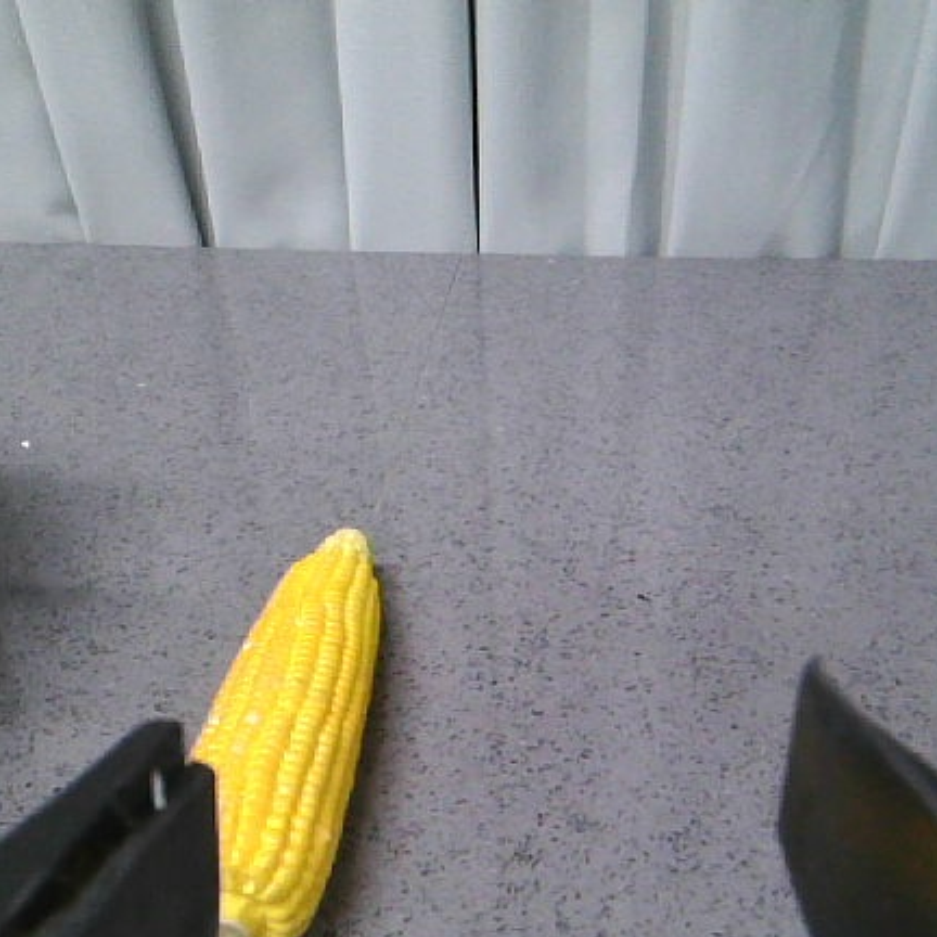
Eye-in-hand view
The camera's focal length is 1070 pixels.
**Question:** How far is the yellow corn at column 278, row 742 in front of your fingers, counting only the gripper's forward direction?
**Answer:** Something like 176 mm.

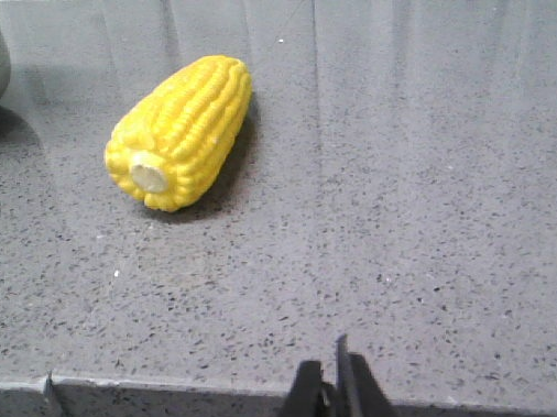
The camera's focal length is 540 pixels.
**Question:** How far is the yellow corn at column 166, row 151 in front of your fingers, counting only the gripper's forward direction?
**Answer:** Something like 147 mm.

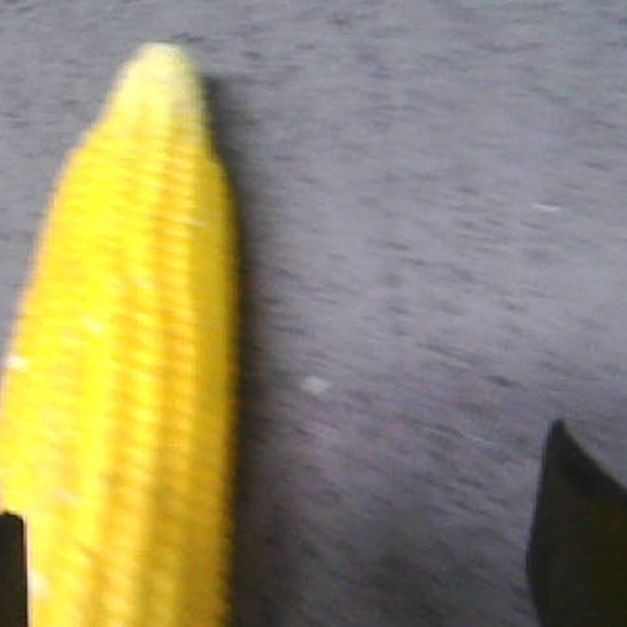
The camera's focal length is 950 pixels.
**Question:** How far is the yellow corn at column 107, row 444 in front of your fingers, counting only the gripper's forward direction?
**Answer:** Something like 60 mm.

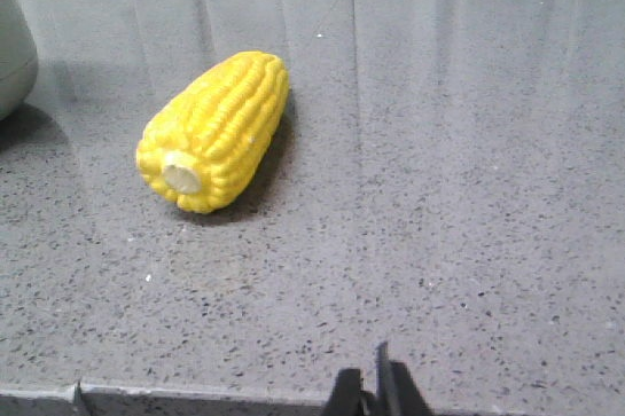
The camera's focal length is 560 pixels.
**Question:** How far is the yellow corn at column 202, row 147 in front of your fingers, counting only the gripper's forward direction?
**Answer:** Something like 149 mm.

